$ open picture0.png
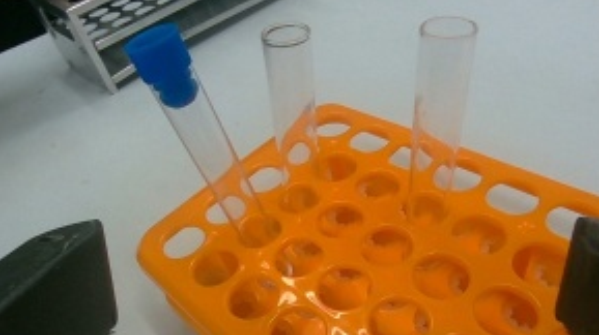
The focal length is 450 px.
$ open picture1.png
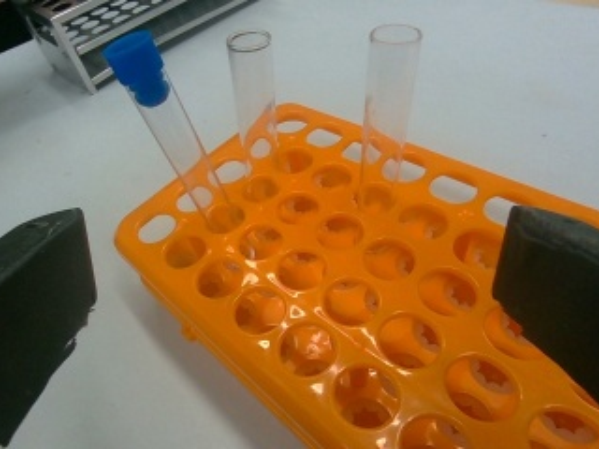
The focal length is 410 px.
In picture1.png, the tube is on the right.
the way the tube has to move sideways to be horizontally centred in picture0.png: left.
